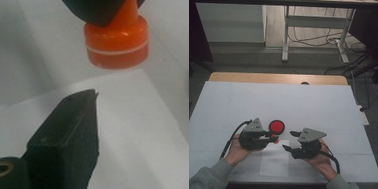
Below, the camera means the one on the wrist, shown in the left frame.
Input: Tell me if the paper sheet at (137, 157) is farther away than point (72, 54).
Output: Nope
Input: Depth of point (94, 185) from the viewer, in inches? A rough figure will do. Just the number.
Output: 6
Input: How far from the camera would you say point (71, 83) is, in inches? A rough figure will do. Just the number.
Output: 8
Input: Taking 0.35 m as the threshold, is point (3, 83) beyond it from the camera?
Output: Nope
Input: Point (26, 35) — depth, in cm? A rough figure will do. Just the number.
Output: 25
